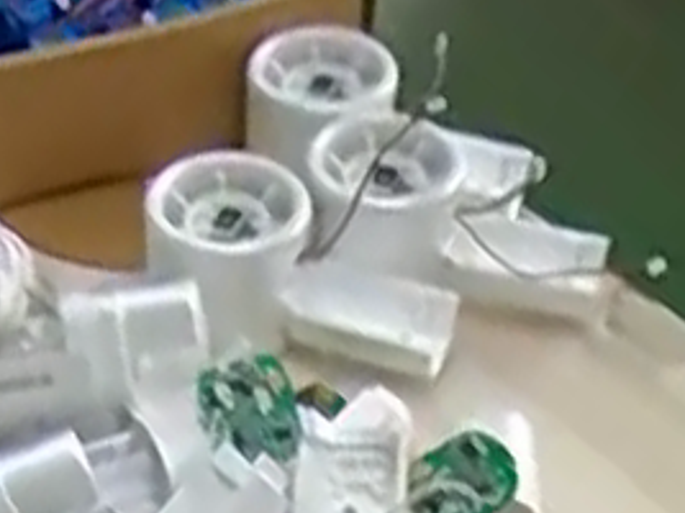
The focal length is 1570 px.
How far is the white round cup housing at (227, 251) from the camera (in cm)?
57.7
